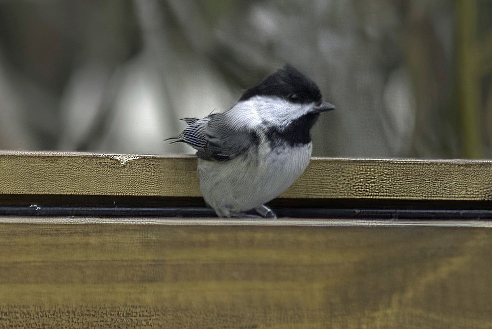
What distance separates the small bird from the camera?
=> approximately 30.8 centimetres
